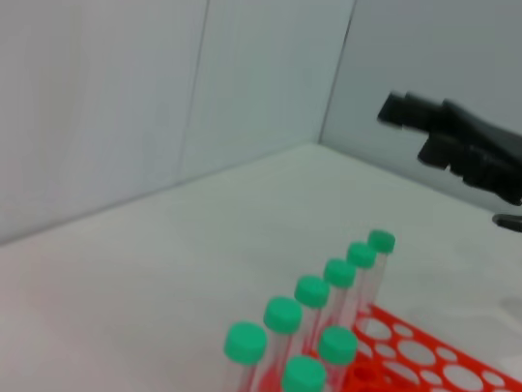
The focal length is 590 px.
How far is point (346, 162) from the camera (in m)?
0.986
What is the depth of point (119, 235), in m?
0.583
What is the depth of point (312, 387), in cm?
27.6
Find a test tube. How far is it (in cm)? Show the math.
Position in the image: (305, 374)
Opposite edges: (283, 380), (324, 385)
Size in pixels = sqrt((324 - 283)^2 + (385 - 380)^2) = 41 px
Actual size: about 1.9 cm
Depth = focal length * actual size / size in pixels = 590 * 1.9 / 41 = 27.3 cm
